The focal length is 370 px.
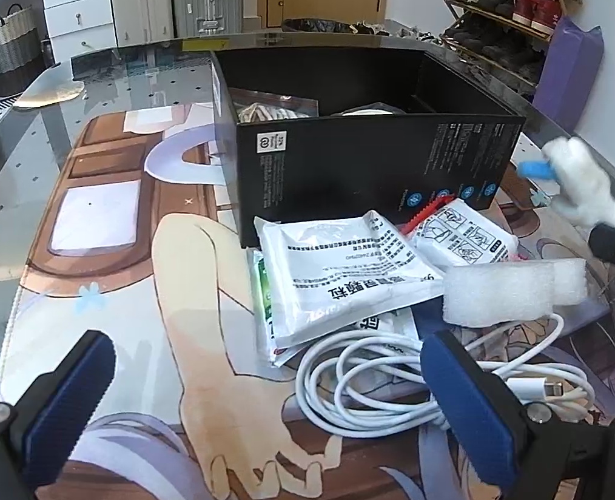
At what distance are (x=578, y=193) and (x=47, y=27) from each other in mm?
2061

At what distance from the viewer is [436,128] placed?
0.178 meters

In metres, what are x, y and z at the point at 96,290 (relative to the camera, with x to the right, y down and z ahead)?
(-0.106, 0.022, 0.167)

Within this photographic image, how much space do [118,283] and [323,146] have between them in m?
0.123

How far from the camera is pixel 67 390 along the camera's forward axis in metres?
0.072

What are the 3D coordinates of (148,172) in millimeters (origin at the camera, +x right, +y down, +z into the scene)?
(-110, -53, 239)

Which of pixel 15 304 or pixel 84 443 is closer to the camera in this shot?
pixel 84 443

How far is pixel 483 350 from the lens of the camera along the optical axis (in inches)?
6.56

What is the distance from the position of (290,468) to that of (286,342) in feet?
0.166

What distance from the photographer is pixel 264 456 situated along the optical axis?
12.6 cm

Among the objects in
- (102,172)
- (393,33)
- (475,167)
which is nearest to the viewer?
(475,167)

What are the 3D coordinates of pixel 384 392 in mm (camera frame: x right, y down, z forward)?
(34, 61, 150)

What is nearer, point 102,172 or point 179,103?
point 102,172

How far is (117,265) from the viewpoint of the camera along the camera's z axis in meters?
0.180

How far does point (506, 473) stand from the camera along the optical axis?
0.061 meters

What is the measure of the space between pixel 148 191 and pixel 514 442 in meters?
0.233

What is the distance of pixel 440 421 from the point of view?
14.0cm

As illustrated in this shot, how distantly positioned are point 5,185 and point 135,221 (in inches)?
5.43

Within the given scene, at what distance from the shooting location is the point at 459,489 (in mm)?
119

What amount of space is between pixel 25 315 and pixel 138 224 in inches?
3.41

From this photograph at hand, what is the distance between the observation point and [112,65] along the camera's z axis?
0.415 m

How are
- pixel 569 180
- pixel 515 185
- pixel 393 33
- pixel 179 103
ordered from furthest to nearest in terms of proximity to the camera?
pixel 393 33
pixel 179 103
pixel 515 185
pixel 569 180

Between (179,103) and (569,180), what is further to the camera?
(179,103)
